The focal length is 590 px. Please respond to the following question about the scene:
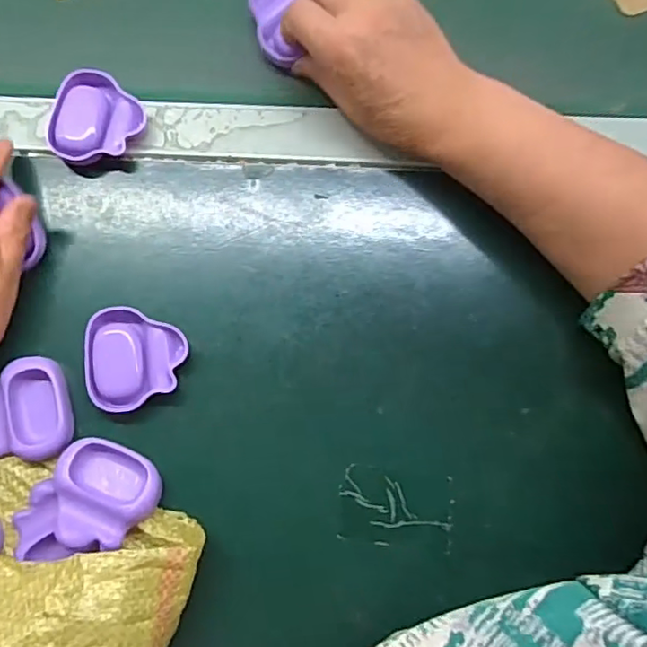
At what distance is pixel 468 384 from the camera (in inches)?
15.15

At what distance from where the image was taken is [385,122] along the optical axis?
368 millimetres

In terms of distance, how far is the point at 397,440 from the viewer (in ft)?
1.23

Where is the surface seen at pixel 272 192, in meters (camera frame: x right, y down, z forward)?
(-0.035, -0.087, 0.393)

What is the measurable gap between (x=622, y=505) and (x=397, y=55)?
28.5 centimetres

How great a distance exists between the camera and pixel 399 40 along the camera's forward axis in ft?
1.14

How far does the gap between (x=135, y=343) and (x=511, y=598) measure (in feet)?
0.81

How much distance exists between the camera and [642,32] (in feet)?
1.40

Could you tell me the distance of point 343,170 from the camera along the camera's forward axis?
0.40 meters

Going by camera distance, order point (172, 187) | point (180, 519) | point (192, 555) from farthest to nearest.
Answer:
point (172, 187) > point (180, 519) > point (192, 555)

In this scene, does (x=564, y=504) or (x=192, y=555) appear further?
(x=564, y=504)

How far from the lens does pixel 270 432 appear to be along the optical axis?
372mm

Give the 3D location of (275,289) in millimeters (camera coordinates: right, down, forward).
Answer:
(-32, -22, 383)

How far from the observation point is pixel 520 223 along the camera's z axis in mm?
368

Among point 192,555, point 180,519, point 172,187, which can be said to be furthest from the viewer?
point 172,187

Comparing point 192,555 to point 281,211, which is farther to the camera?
point 281,211

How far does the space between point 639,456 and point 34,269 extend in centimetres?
38.5

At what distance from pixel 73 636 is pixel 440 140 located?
1.090ft

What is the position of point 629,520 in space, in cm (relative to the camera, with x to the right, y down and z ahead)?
(16.8, 11.0, 34.9)

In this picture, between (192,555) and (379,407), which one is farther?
(379,407)

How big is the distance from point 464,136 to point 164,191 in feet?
0.63

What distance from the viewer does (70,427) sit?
1.169ft

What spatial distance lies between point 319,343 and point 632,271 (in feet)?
0.58
